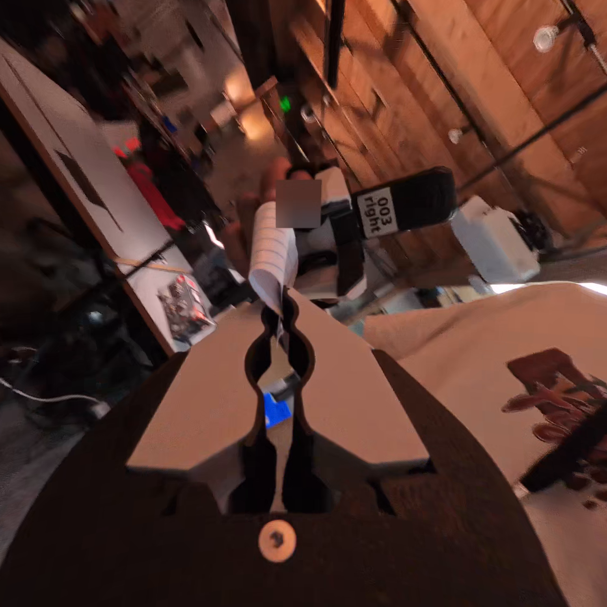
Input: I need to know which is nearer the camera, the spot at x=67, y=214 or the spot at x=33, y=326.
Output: spot at x=67, y=214
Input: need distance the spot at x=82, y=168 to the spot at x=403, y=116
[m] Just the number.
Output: 3.70
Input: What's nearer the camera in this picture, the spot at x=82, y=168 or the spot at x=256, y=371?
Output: spot at x=256, y=371
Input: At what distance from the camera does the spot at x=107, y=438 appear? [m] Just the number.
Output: 0.07
